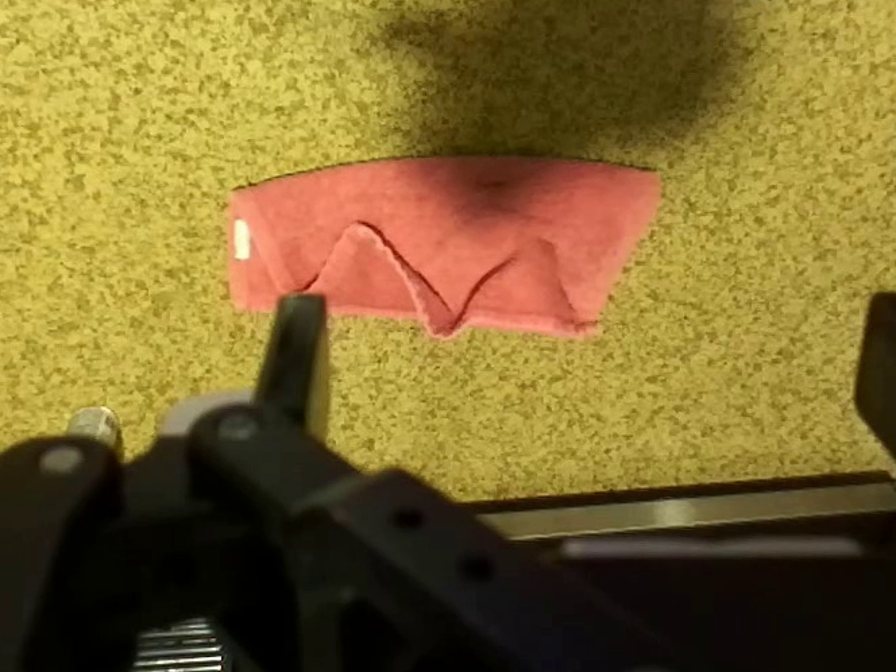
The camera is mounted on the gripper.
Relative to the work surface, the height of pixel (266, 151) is 0.0 cm.
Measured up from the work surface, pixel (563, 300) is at 2.3 cm.
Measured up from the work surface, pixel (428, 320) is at 2.4 cm.
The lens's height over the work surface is 55.5 cm.
